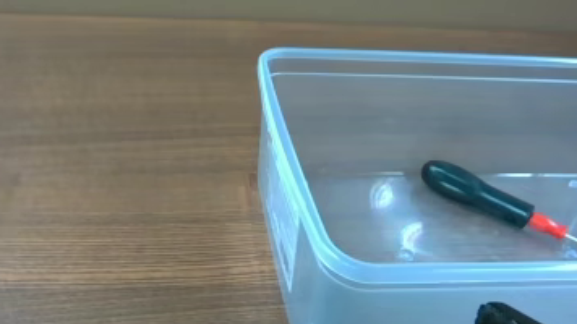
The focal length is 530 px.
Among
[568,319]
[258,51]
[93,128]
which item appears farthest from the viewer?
[258,51]

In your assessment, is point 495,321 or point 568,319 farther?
point 568,319

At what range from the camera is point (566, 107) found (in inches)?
15.72

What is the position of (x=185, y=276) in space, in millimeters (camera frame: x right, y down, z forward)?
(-60, 66, 304)

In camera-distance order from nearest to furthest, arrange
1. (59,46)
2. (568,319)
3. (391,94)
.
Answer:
1. (568,319)
2. (391,94)
3. (59,46)

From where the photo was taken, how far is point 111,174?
36.3 cm

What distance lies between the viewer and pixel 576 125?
0.411 meters

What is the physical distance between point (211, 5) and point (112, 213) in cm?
33.4

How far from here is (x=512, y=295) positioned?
223 millimetres

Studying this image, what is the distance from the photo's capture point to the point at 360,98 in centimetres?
36.0

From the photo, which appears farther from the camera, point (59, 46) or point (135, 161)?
point (59, 46)

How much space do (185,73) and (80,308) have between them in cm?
26.9

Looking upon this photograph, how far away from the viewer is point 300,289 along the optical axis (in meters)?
0.252

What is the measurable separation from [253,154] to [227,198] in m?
0.055

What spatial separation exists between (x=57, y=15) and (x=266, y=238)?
1.259 ft

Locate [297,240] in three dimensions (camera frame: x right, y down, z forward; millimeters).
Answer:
(3, 35, 236)

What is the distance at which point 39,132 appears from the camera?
15.22 inches

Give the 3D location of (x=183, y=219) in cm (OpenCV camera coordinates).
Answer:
(-6.9, 3.7, 34.0)

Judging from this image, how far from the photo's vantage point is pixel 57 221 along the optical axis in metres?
0.320

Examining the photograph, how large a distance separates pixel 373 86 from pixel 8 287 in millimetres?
254

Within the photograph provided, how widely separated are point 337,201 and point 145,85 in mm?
208

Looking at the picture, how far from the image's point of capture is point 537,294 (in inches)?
8.82

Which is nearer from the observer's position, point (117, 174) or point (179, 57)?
point (117, 174)
